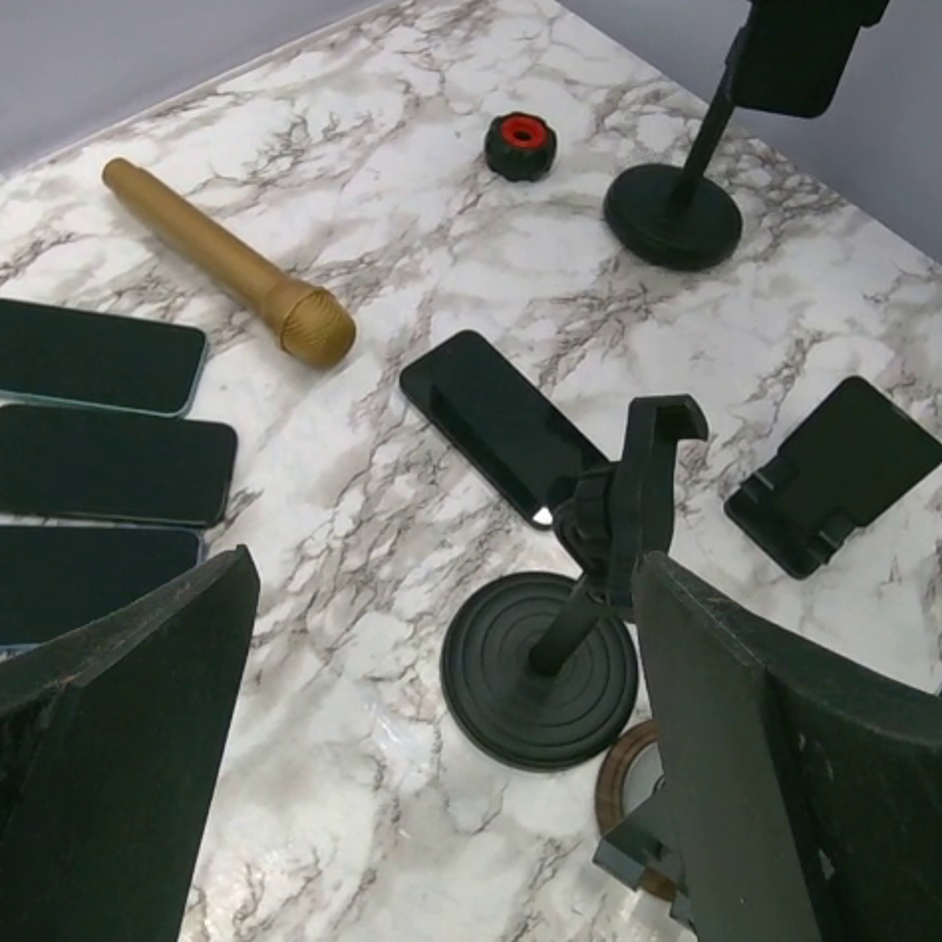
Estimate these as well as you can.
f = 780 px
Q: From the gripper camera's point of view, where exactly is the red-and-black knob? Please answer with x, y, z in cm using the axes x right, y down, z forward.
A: (3.6, -26.1, 61.7)
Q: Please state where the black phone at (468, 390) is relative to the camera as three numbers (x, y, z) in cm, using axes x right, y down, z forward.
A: (-0.6, -5.6, 52.4)
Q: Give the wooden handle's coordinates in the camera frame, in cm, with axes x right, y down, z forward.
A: (-10.5, -9.7, 49.0)
